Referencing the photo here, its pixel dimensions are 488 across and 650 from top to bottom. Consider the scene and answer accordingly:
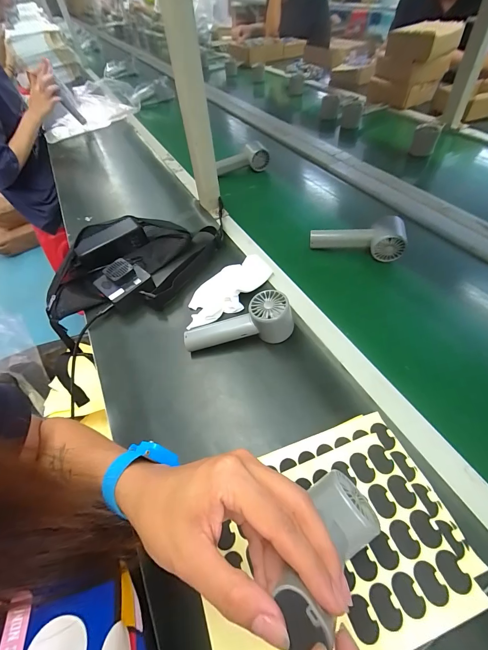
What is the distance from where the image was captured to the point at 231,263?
520 mm

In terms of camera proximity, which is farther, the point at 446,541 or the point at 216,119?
the point at 216,119

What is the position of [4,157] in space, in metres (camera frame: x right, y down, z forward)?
(-0.765, -0.533, 0.914)

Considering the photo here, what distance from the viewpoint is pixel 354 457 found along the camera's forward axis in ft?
1.01

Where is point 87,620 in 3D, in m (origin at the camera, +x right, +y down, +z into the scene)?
(-0.088, 0.166, 0.161)

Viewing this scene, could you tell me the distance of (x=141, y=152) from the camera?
3.043ft

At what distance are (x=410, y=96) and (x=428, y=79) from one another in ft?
0.24

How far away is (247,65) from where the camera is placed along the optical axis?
1.47 m

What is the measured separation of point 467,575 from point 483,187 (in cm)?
98.8

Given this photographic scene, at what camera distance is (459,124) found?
0.80m

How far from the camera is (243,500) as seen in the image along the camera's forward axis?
0.16m

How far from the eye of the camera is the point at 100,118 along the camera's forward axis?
1160mm

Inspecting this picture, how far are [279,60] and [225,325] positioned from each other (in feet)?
5.52

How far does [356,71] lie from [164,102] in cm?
78.3

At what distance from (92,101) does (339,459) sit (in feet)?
4.84

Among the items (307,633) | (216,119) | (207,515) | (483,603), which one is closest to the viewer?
(307,633)

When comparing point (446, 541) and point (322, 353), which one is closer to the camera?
point (446, 541)

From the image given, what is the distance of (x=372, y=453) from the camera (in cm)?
30.8

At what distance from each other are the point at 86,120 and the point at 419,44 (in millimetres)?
1170

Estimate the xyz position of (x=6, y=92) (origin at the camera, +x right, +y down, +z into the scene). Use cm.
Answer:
(-77.9, -76.3, 94.0)

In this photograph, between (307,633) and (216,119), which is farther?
(216,119)

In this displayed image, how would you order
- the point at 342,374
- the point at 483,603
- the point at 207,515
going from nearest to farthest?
the point at 207,515
the point at 483,603
the point at 342,374

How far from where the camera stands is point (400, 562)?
0.26 m
